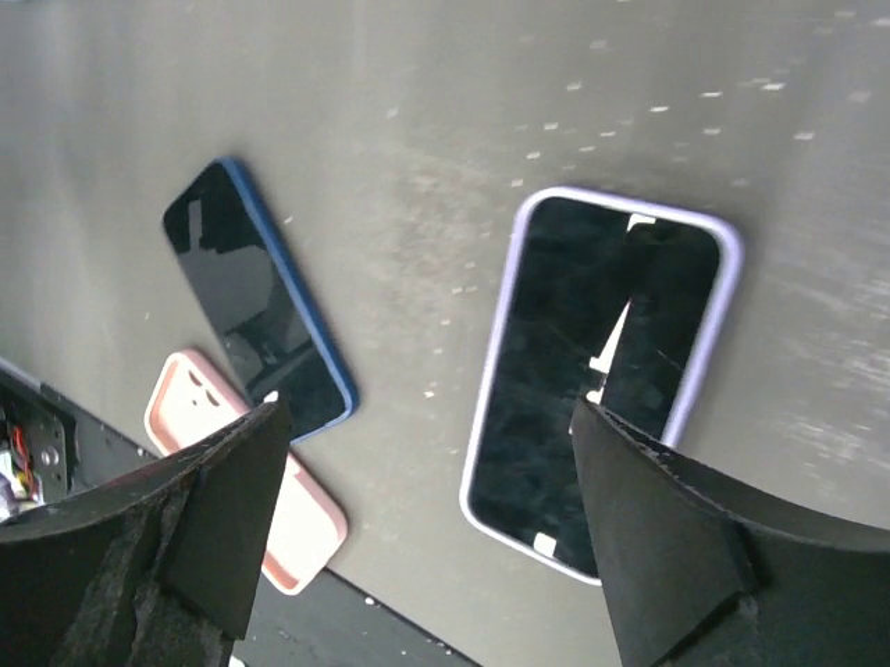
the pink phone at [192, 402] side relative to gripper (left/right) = left
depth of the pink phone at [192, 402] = 13.5 inches
